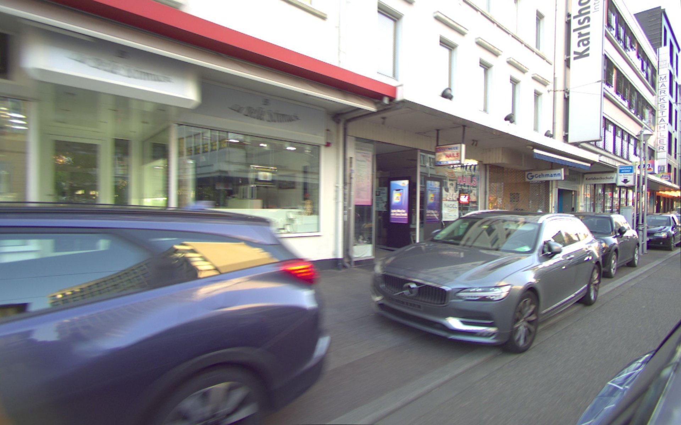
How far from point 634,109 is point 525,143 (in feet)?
71.8

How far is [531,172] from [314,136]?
33.6 ft

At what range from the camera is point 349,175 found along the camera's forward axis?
805 centimetres

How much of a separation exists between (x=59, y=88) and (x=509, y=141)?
35.7 ft

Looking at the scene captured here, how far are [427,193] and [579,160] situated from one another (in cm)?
761

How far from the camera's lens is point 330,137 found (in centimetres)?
755

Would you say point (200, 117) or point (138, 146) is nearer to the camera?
point (200, 117)

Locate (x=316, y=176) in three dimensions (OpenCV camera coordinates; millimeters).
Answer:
(-418, -686, 7734)

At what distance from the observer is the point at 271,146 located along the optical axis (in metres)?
7.91

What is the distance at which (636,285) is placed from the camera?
7170 mm

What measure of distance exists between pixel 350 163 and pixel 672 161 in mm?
47919

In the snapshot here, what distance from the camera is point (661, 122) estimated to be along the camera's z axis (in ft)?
110

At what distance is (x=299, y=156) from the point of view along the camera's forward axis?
8760mm

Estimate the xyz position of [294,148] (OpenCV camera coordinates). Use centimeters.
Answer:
(-93, -132, 802)

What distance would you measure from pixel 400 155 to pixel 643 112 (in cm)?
2893

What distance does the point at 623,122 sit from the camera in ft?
77.2

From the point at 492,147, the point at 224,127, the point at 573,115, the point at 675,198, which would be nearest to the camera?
the point at 224,127

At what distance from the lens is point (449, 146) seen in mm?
8761

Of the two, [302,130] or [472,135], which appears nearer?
[302,130]

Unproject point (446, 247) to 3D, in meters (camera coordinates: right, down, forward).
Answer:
(1.45, 0.49, 4.60)

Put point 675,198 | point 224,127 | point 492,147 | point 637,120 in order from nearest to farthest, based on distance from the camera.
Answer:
point 224,127, point 492,147, point 637,120, point 675,198

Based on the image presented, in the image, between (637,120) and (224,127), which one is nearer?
(224,127)

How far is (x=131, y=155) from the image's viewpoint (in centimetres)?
716
